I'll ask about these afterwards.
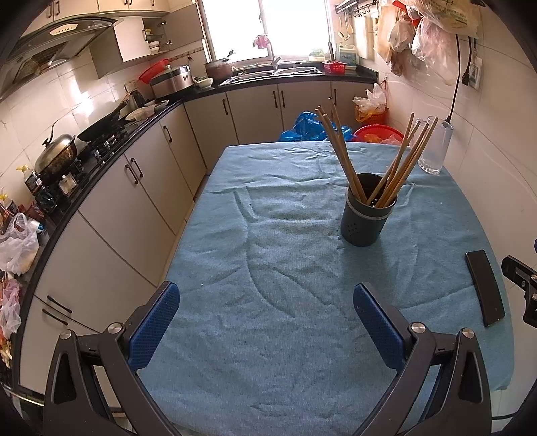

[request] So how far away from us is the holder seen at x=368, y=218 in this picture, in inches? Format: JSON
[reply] {"estimate_in": 10.8}
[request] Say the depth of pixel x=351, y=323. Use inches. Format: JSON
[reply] {"estimate_in": 9.9}
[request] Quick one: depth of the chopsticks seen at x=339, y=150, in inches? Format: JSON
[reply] {"estimate_in": 10.1}
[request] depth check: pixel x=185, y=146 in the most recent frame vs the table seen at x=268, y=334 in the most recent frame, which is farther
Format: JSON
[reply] {"estimate": "pixel x=185, y=146 in the most recent frame"}
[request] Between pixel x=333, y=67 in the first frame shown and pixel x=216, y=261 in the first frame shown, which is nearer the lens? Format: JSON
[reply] {"estimate": "pixel x=216, y=261 in the first frame shown"}
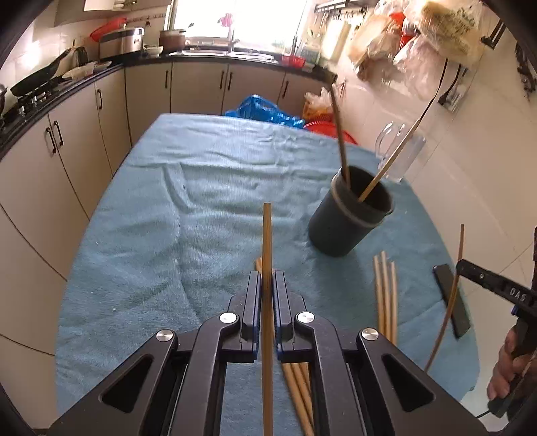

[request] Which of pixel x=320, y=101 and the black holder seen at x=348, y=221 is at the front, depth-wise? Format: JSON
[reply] {"estimate": "black holder seen at x=348, y=221"}
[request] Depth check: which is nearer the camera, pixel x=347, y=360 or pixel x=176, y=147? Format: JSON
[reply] {"estimate": "pixel x=347, y=360"}
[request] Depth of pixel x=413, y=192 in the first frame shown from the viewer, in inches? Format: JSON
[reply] {"estimate_in": 15.6}
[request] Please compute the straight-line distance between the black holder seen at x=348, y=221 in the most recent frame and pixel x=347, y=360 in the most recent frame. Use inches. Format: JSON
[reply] {"estimate_in": 7.0}
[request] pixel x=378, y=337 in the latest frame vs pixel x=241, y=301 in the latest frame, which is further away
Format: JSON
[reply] {"estimate": "pixel x=241, y=301 in the latest frame"}
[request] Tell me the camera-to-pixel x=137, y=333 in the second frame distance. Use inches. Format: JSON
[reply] {"estimate_in": 6.0}
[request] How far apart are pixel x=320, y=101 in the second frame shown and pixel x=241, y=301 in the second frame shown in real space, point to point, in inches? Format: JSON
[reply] {"estimate_in": 48.6}
